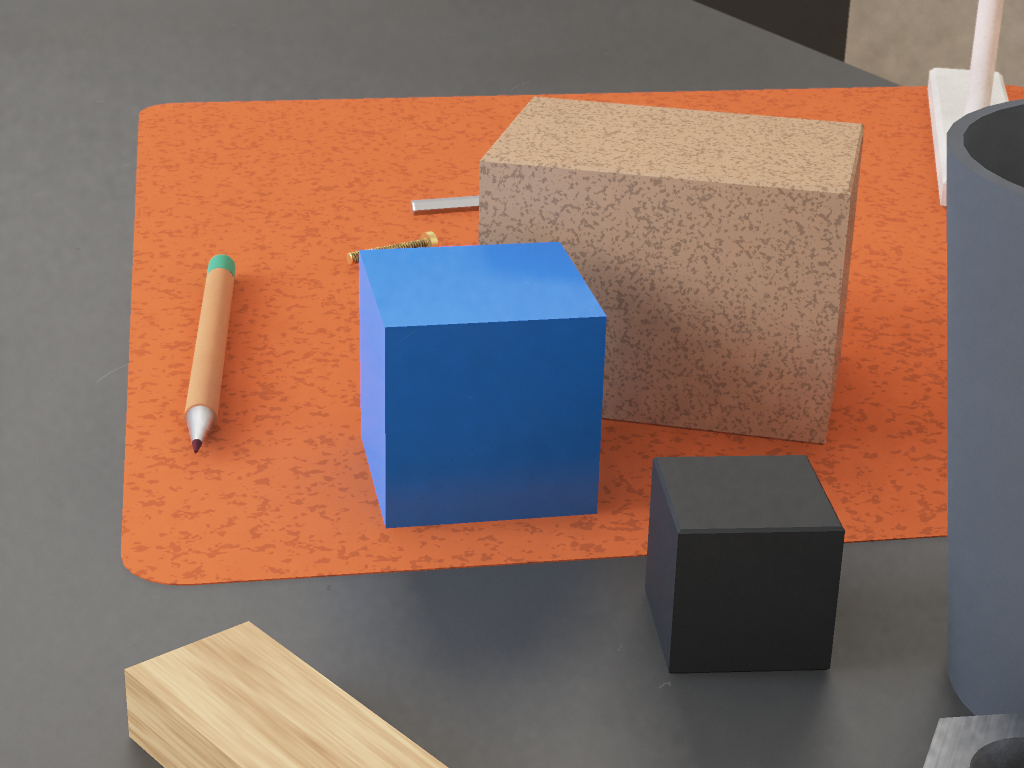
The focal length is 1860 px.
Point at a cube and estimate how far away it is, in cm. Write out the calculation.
Location: (742, 564)
Opposite edges: (743, 456), (746, 671)
Apparent size = sqrt((746 - 743)**2 + (671 - 456)**2) = 215 px
Physical size ~ 4.5 cm
Distance = focal length * physical size / apparent size = 1860 * 4.5 / 215 = 38.9 cm
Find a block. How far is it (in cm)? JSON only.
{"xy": [480, 383], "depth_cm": 41.7}
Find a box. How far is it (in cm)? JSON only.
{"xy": [693, 253], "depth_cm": 46.0}
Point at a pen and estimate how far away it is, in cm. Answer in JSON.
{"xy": [210, 350], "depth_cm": 50.0}
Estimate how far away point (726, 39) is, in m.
0.877
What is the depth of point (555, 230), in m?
0.466
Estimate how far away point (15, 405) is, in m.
0.485
